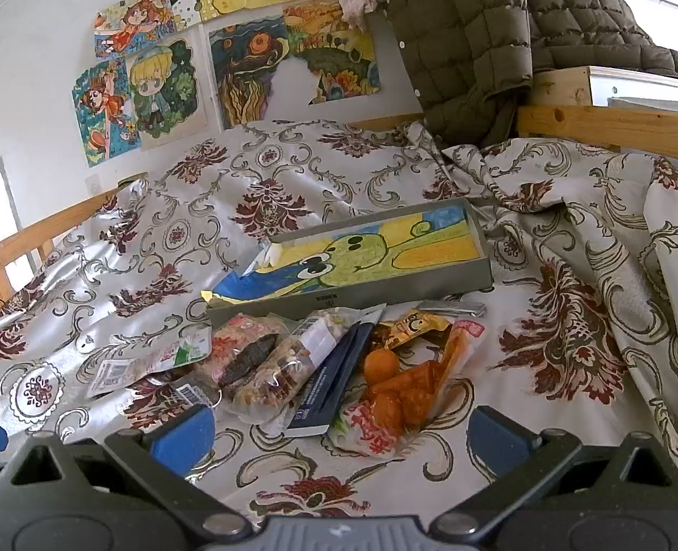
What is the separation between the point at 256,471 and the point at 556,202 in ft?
1.270

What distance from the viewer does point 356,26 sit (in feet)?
3.493

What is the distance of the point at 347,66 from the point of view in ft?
3.872

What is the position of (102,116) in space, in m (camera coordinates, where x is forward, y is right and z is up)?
(1.202, -0.870, 0.610)

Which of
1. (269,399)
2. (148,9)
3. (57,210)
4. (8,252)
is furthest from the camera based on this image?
(57,210)

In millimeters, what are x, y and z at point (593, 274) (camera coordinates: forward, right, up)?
(332, 247, 6)

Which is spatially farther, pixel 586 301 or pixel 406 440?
pixel 586 301

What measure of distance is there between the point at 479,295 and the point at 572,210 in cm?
13.6

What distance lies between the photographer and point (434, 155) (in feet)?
2.818

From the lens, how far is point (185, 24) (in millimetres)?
1094

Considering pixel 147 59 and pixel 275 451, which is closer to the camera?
pixel 275 451

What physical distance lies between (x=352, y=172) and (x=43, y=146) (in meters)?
1.332

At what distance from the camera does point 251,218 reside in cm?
77.0

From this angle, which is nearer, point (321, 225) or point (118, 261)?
point (321, 225)

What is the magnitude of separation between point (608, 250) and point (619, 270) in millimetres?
23

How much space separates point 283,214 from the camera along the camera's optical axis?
759 mm

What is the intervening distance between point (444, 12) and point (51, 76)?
143.0 centimetres

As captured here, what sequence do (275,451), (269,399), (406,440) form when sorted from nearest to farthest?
(406,440), (275,451), (269,399)

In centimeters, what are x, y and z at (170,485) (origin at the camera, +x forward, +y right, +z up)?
(6.1, -3.2, -3.8)

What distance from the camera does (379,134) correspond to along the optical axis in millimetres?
1063

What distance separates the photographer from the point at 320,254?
64.9 centimetres

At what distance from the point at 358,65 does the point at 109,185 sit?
3.240ft

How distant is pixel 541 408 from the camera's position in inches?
9.59
